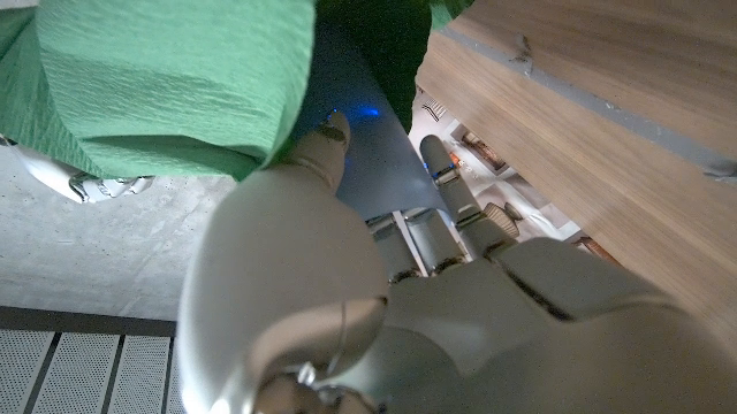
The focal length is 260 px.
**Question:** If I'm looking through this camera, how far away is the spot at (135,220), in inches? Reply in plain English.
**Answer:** 35.9 inches from the camera.

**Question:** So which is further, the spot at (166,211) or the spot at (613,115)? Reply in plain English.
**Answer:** The spot at (166,211) is farther.

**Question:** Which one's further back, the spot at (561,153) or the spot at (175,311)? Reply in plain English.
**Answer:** The spot at (175,311) is more distant.

